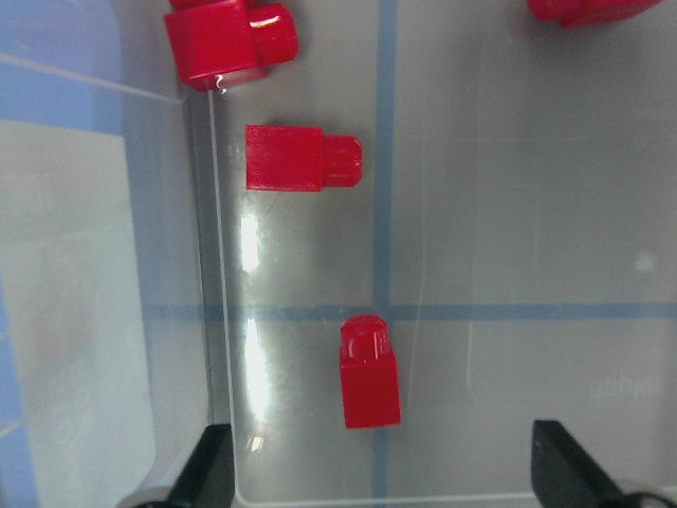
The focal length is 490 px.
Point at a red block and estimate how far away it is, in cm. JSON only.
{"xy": [370, 385], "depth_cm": 25.9}
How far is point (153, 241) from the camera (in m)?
0.23
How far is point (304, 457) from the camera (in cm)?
30.5
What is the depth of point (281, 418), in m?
0.30
